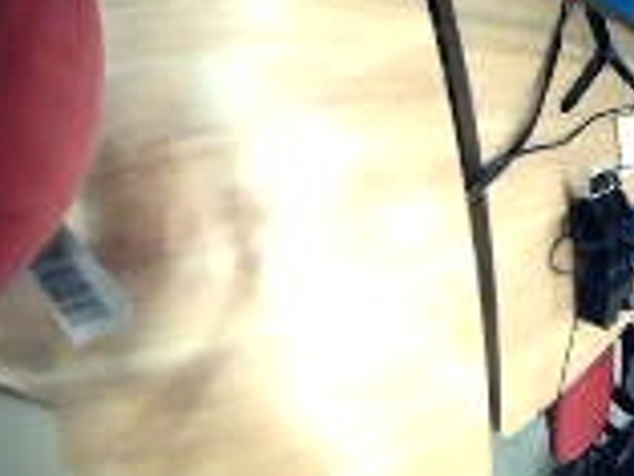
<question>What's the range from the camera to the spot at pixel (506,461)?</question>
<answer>About 1357 millimeters.</answer>
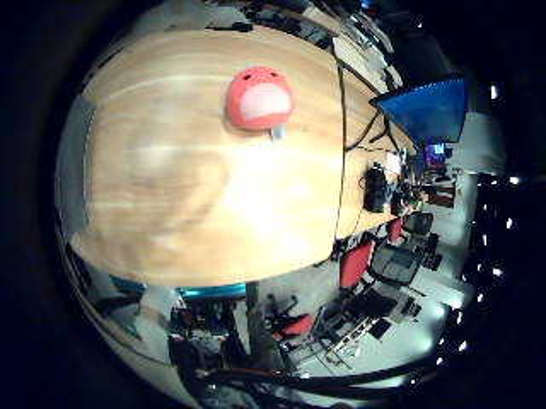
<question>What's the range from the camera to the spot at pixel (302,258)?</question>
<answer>About 344 millimeters.</answer>
